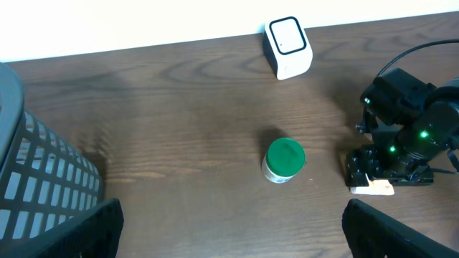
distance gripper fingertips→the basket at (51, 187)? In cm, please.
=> approx. 29.8 centimetres
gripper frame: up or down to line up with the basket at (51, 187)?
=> down
